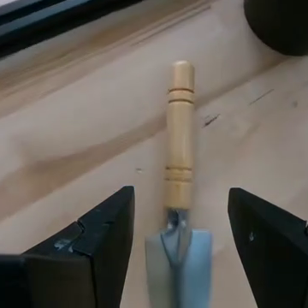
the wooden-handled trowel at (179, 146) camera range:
19.3 centimetres
